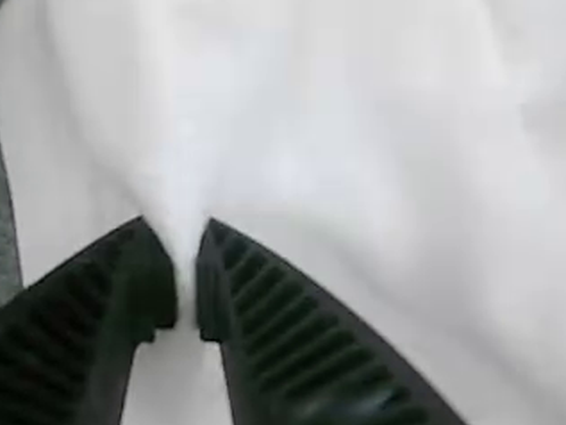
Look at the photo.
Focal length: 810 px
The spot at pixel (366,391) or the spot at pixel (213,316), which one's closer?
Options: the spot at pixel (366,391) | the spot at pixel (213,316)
the spot at pixel (366,391)

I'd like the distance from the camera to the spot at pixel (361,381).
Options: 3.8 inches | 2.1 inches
3.8 inches

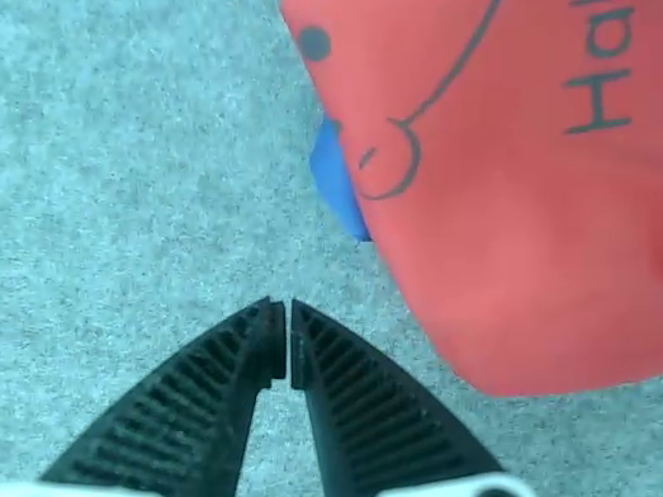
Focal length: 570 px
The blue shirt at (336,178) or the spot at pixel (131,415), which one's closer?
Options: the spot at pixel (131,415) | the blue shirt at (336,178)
the spot at pixel (131,415)

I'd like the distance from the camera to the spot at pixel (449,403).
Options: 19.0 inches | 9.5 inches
9.5 inches

